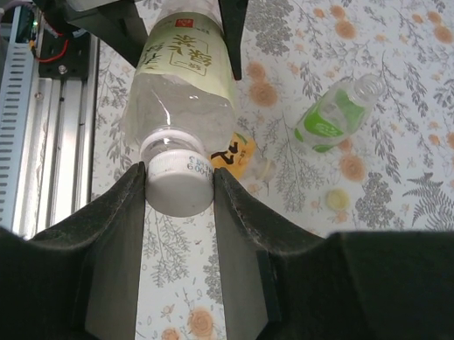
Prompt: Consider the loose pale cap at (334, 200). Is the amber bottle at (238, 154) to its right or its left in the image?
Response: left

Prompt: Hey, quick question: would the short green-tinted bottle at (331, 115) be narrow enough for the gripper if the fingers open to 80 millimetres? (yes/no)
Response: Yes

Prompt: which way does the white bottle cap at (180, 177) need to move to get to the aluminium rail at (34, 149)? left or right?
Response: left

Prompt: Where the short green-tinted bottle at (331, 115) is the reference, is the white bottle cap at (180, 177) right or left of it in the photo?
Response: left

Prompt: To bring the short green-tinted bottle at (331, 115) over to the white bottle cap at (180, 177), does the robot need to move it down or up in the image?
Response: down

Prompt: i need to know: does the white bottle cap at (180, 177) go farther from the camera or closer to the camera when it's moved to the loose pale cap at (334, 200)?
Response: farther

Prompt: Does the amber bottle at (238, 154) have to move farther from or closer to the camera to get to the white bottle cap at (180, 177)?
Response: closer

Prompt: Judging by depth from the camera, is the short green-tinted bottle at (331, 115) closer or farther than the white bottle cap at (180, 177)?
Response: farther

